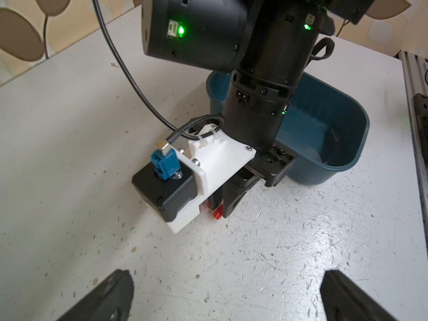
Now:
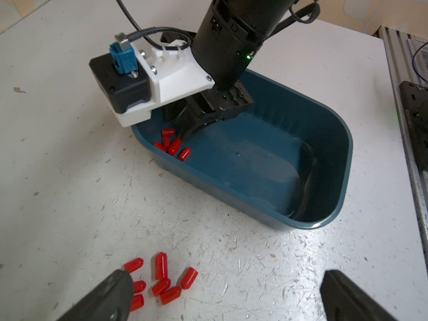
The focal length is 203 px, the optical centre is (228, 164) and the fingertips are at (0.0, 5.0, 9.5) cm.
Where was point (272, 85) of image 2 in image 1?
[307, 78]
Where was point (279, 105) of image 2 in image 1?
[311, 96]
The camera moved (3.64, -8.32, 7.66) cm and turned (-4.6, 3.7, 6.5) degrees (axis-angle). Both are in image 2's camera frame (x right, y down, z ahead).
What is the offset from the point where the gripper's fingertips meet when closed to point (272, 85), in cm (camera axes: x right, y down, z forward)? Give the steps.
In image 1: (307, 78)
Lens distortion: small, but non-square pixels can throw off triangulation
Depth by eye ≈ 27.1 cm
Right of the camera ≈ 5.9 cm
Down from the camera ≈ -9.9 cm
From the fingertips = (right, down, depth) − fingertips = (5.9, -9.9, 27.1) − (0.0, 5.0, 9.5) = (5.9, -14.9, 17.6) cm
Between the fingers? no
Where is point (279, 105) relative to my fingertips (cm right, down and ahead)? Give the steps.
In image 1: (311, 96)
Lens distortion: small
Without the rotation = (311, 96) rotated by (4.6, -3.7, -6.5) degrees = (289, 71)
Shift in y = 71 − 105 = -34 px
Pixels from centre = 71 − 164 = -93 px
Depth = (focal length × move down − pixels from centre × move ahead) / shift = (203 × (-8.32) − (-93) × 7.66) / (-34) = (-1688.96 − (-712.38)) / (-34) = -976.58 / (-34) = 28.7 cm
Right of the camera ≈ 7.3 cm
Down from the camera ≈ -7.8 cm
From the fingertips = (right, down, depth) − fingertips = (7.3, -7.8, 28.7) − (0.0, 5.0, 9.5) = (7.3, -12.8, 19.2) cm
Between the fingers? no
